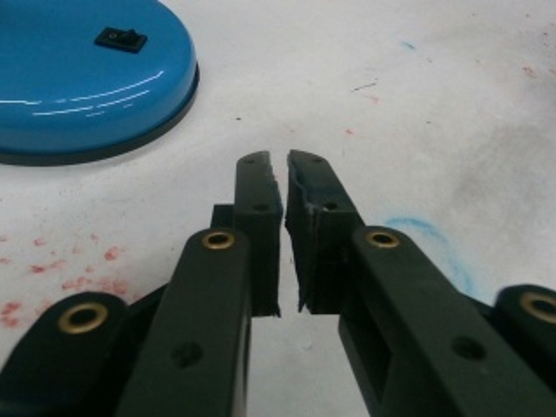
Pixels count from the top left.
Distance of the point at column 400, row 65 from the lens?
Approximately 28.2 centimetres.
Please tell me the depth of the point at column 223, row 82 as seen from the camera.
Approximately 22.2 centimetres.
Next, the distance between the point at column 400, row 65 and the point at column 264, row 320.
Approximately 22.7 centimetres.
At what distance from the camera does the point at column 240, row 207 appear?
Approximately 8.6 centimetres.
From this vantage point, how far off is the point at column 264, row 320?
Approximately 13.6 centimetres.
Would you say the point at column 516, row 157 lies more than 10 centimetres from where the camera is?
Yes.
